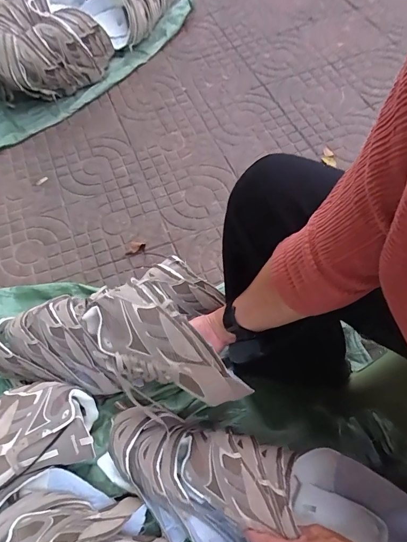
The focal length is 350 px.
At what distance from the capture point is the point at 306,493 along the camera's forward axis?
53.7cm

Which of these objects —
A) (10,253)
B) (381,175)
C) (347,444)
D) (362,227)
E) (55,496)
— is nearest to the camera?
(381,175)

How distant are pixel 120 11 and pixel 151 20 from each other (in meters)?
0.12

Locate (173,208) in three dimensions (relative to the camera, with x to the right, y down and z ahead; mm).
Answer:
(-89, -163, 1033)

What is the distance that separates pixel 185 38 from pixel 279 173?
47.51 inches

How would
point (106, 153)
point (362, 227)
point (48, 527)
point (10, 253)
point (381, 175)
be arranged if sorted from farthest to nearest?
point (106, 153)
point (10, 253)
point (48, 527)
point (362, 227)
point (381, 175)

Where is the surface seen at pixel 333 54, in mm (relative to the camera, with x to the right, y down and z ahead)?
(425, -697, 1329)

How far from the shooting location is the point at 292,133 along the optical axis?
115.7 cm

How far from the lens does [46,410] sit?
573 millimetres

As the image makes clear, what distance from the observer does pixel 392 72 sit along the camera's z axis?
123.2 cm

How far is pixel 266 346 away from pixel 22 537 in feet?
1.38

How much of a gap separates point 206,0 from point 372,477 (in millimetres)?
1657

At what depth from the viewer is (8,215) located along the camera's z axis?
1016 millimetres

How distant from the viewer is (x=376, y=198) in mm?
270

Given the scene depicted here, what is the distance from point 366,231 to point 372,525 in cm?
47.1

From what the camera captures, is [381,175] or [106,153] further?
[106,153]

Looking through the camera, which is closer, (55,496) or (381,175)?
(381,175)

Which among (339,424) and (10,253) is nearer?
(339,424)

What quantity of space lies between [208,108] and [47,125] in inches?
21.13

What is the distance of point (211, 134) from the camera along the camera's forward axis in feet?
3.90

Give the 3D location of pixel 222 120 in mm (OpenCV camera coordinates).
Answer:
(55, -460, 1216)

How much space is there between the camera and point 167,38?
1.44 m

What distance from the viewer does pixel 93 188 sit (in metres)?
1.08
